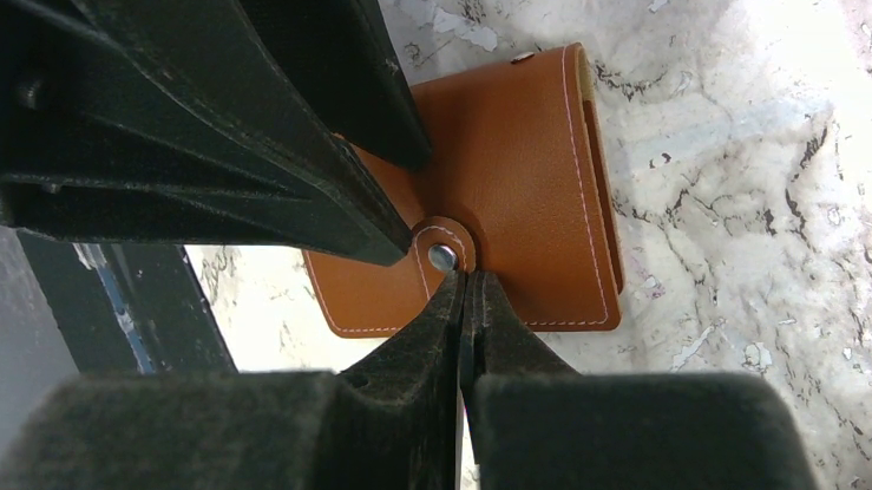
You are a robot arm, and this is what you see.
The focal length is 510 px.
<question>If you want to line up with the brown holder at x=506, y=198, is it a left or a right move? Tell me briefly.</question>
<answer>Should be right.</answer>
